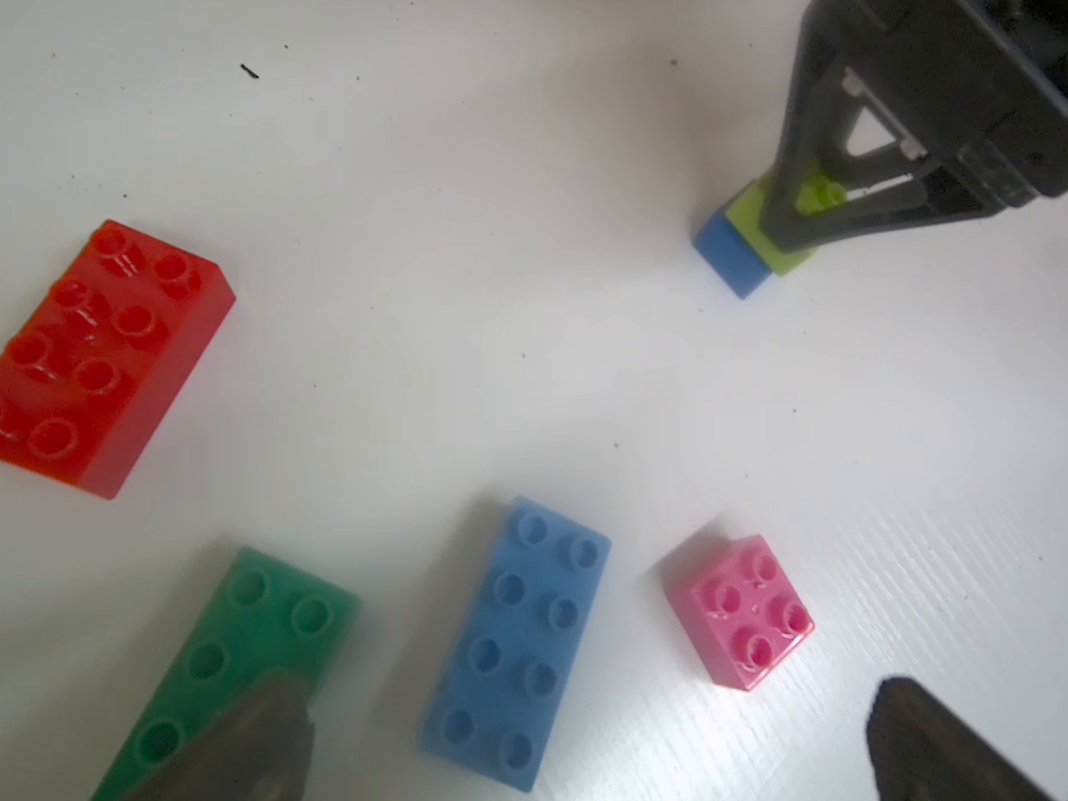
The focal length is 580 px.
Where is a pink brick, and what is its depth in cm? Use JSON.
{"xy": [740, 609], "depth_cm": 17.3}
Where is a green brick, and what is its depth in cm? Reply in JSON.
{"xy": [273, 624], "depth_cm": 13.9}
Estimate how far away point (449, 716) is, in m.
0.144
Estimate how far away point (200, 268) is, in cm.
16.3
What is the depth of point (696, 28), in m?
0.282
